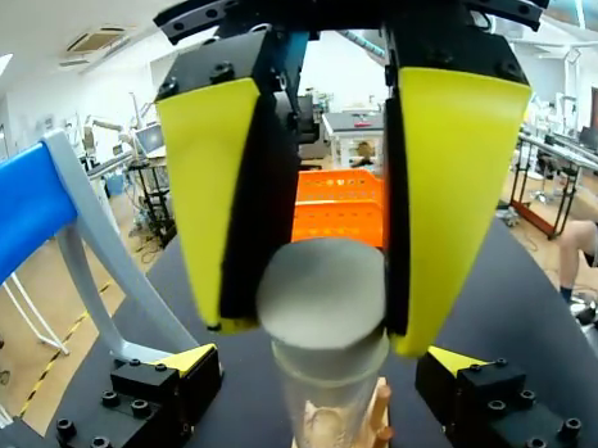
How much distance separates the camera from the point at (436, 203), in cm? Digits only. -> 6.4
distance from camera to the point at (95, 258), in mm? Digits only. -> 2138
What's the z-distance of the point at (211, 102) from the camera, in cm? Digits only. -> 7.1
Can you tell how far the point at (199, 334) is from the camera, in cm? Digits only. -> 30.4
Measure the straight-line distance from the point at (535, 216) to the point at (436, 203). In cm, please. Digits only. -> 264.1
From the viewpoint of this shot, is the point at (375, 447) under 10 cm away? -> no
